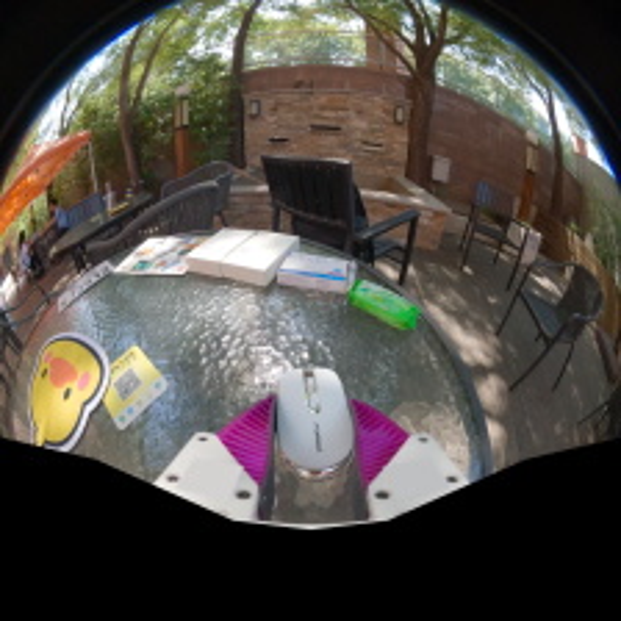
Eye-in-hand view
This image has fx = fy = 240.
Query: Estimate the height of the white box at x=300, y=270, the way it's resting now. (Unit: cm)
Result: 1.5
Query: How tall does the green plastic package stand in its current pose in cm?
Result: 1.6
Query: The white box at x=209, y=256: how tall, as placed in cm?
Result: 2.7
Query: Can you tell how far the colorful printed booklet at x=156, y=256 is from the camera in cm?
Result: 40.9
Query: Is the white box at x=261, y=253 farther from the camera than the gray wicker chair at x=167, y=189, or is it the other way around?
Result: gray wicker chair
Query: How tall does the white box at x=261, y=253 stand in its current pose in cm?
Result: 2.6
